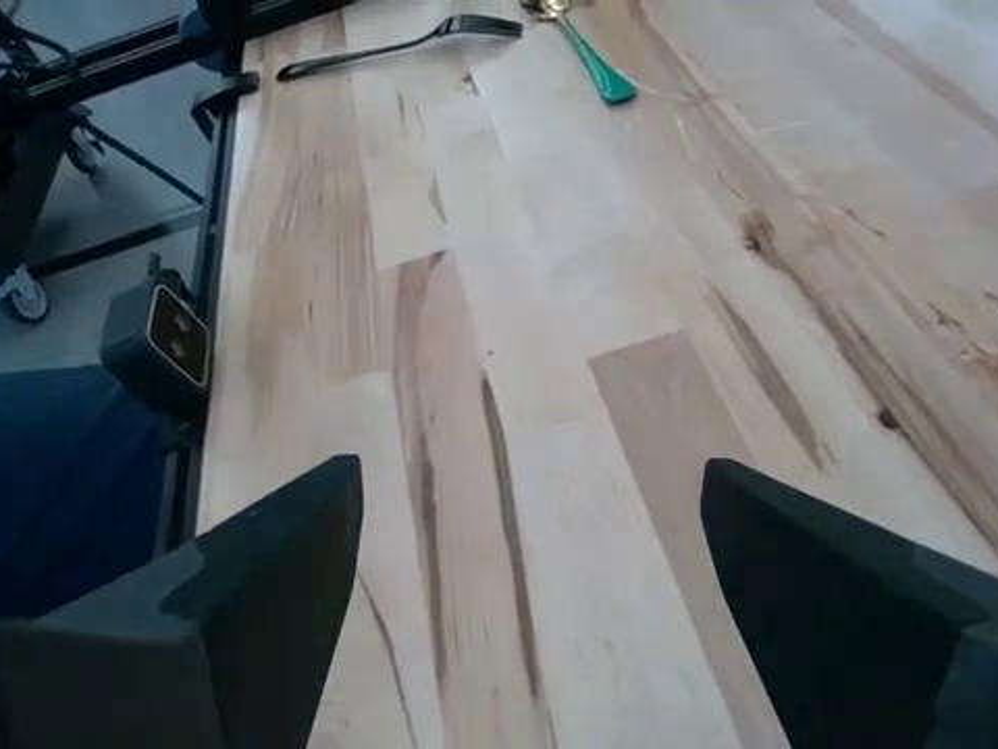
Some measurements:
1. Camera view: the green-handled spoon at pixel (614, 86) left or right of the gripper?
right
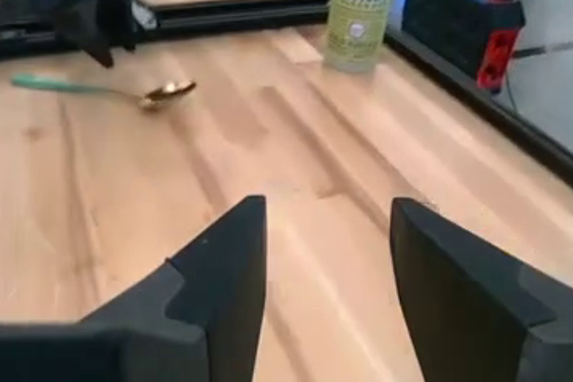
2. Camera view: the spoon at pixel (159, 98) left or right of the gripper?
left
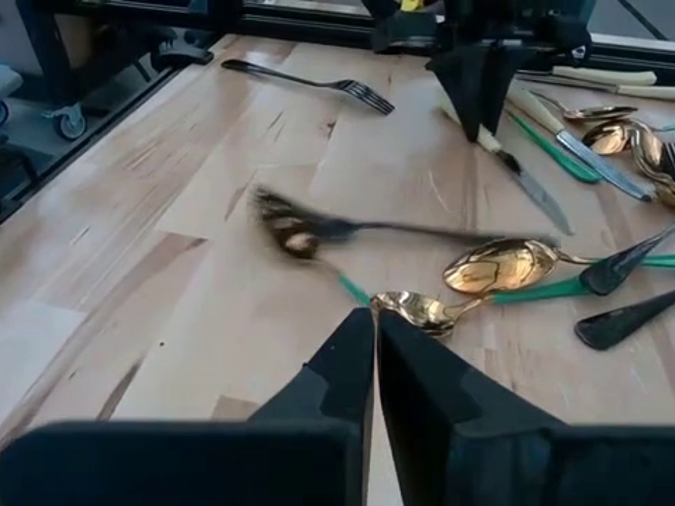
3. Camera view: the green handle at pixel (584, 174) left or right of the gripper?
right
